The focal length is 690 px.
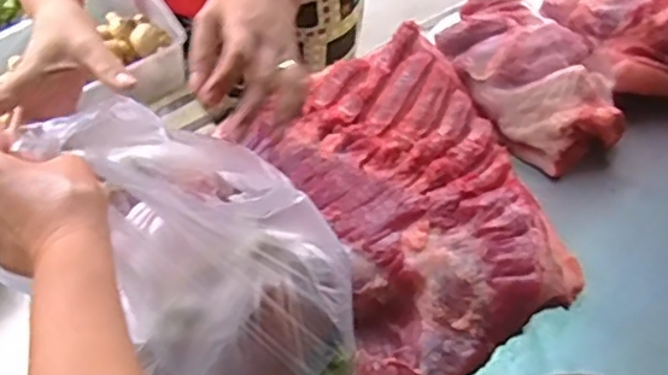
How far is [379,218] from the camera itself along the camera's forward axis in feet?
2.25

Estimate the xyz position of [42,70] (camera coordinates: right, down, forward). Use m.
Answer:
(-0.213, -0.086, 0.499)

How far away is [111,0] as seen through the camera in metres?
0.90

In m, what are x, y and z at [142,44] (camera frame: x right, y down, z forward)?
(-0.234, -0.175, 0.839)

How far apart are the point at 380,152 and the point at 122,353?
17.26 inches

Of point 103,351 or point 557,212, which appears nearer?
point 103,351

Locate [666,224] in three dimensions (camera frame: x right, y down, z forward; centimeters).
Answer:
(35.5, 4.0, 74.7)

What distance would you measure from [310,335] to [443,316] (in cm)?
16.3

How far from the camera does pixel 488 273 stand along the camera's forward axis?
663 millimetres

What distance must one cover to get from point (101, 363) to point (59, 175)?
0.14 meters

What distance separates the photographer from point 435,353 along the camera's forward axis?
650 mm

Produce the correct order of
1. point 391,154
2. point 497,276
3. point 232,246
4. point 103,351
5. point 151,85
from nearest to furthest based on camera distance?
point 103,351 < point 232,246 < point 497,276 < point 391,154 < point 151,85

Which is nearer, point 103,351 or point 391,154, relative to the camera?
point 103,351

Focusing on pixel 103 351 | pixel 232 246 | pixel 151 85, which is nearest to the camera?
pixel 103 351

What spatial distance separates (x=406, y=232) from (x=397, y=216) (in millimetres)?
19

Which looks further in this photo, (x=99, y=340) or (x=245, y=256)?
(x=245, y=256)

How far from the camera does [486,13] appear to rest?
833mm

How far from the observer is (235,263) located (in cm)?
53.4

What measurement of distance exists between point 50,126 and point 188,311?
179mm

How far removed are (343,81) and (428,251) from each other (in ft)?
0.76

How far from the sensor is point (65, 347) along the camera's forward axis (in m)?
0.34

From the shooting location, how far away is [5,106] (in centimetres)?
48.6

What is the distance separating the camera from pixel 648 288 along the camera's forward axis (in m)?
0.71
